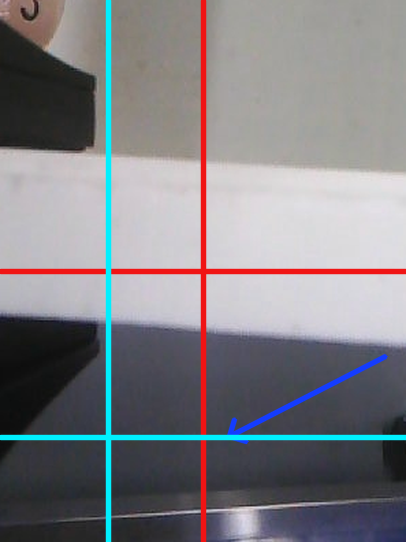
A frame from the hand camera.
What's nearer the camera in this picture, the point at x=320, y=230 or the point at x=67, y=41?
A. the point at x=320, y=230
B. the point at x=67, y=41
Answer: A
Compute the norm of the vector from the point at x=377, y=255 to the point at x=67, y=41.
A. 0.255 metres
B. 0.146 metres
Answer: A
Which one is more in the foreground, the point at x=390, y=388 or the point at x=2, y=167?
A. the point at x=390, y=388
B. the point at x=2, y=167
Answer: B
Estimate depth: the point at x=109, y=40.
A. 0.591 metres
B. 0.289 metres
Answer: B
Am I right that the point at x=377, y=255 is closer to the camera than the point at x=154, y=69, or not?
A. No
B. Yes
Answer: B
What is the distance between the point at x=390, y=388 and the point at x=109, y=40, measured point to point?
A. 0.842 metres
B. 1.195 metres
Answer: B
